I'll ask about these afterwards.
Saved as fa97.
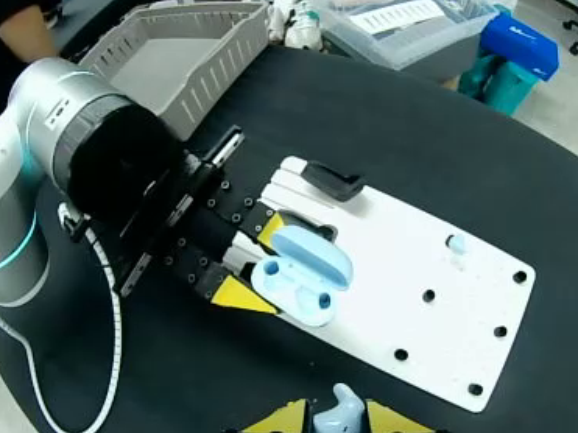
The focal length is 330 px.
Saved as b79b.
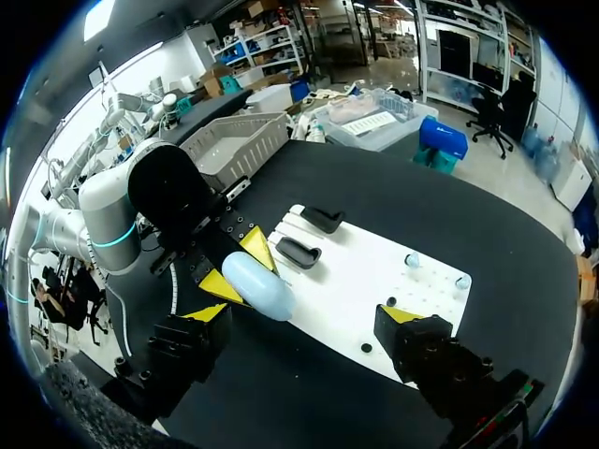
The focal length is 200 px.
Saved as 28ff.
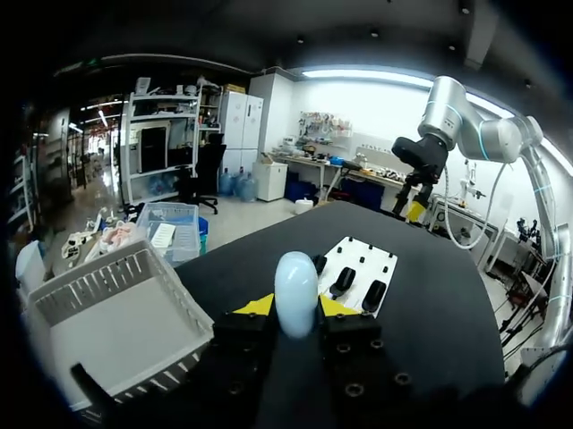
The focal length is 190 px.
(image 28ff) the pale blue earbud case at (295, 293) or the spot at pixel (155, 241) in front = pale blue earbud case at (295, 293)
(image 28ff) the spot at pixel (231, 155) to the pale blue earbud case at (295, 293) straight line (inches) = 136.1
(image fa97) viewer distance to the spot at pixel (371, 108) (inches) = 15.4
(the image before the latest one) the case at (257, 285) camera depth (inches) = 4.0
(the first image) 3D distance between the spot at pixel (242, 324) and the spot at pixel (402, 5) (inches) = 30.1
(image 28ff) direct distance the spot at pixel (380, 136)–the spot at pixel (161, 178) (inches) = 143.3
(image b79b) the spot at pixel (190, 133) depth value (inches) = 36.3
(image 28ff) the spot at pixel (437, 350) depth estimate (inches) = 7.8
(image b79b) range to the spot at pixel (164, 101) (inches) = 30.8
